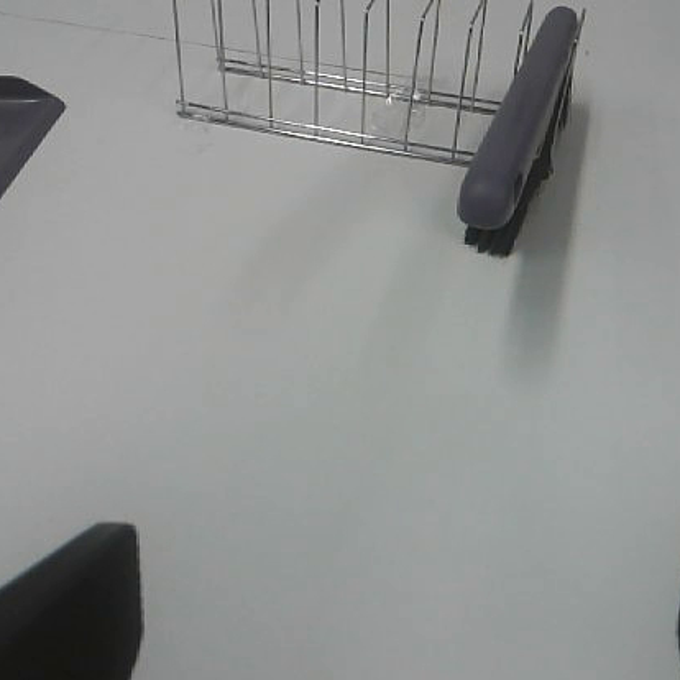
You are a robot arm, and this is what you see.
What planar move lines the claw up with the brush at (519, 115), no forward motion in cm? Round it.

7 centimeters to the right and 4 centimeters up should do it.

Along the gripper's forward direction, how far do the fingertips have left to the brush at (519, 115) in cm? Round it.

Around 40 centimeters forward.

